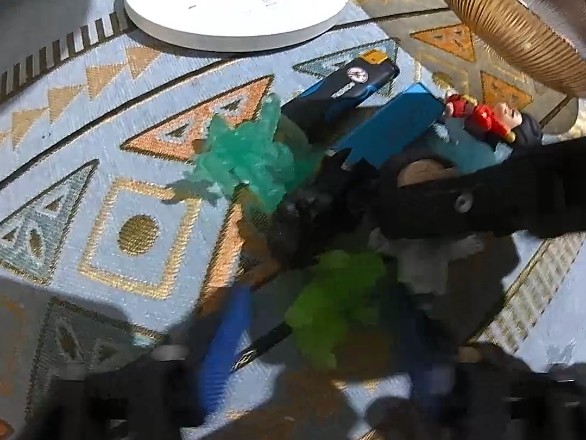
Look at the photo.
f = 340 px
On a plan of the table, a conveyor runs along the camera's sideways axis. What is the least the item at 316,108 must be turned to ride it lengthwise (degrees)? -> 46
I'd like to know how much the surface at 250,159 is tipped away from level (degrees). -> 9
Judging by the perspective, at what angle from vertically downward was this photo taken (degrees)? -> 21
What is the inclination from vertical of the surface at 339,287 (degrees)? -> 79
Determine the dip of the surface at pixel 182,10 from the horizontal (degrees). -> 1
